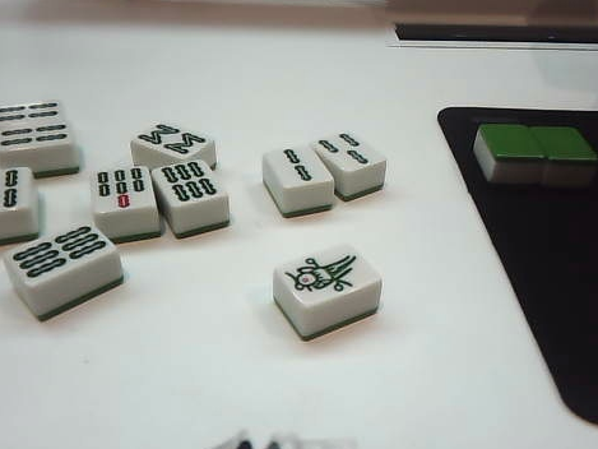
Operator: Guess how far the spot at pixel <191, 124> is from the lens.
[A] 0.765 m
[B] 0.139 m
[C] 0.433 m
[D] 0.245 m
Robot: [C]
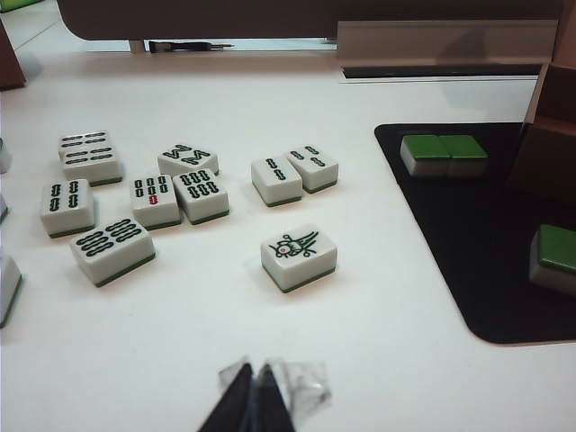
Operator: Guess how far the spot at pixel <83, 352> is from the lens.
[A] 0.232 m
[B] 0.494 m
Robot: [A]
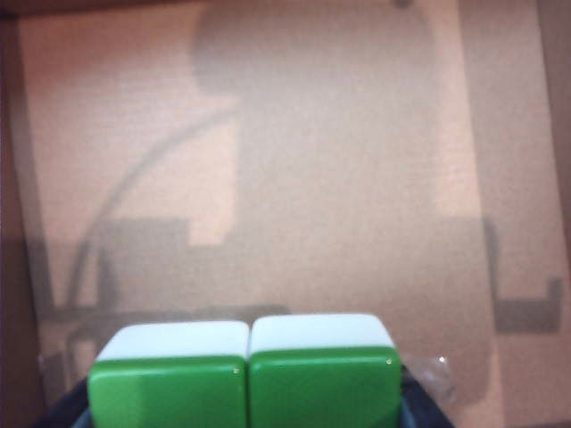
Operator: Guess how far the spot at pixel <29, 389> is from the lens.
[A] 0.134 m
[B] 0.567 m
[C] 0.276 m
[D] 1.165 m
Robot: [A]
